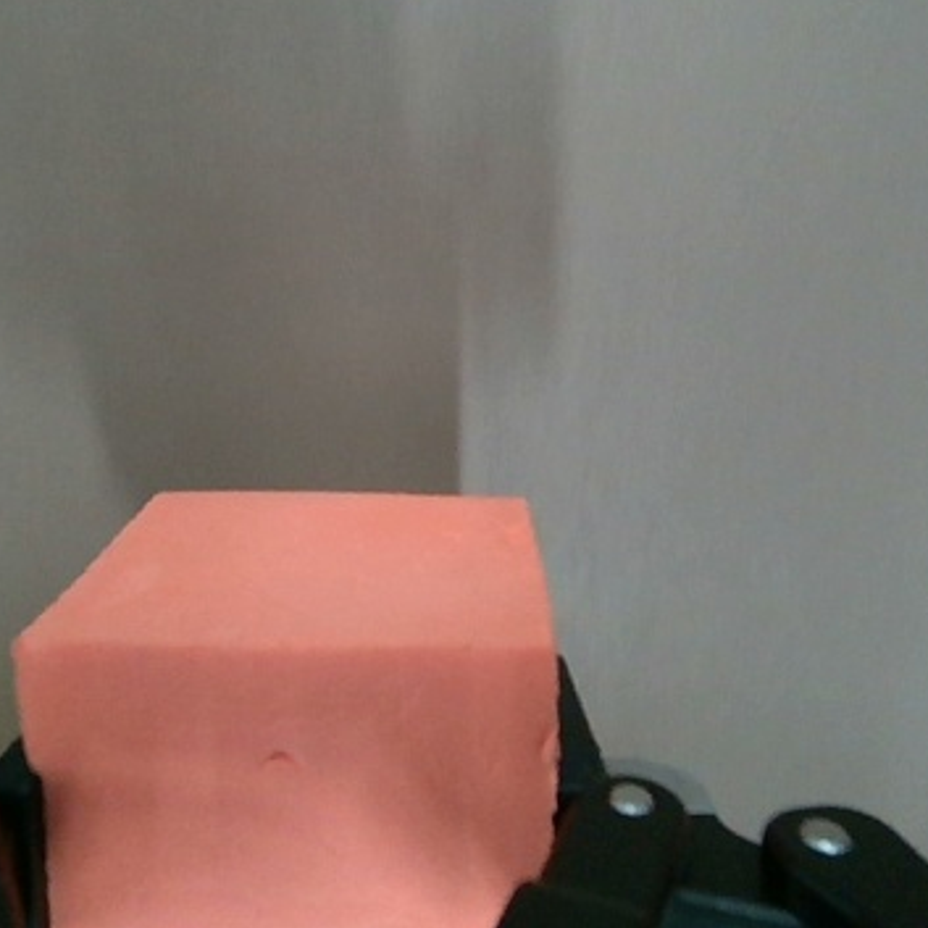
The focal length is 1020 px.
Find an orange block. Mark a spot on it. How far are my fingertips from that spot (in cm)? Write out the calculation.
Where the fingertips would meet: at (323, 738), depth ~ 16.4 cm
Orange block: at (287, 697), depth ~ 11.1 cm
Forward = object depth - fingertip depth = 11.1 - 16.4 = -5.3 cm
Right of the fingertips ~ 0.0 cm
Down from the fingertips ~ -2.5 cm
Straight-line distance = sqrt(forward**2 + right**2 + down**2) = sqrt((-5.3)**2 + 0.0**2 + (-2.5)**2) = 5.9 cm
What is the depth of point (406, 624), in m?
0.115
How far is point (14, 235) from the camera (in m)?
0.207
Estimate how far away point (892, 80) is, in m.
0.196
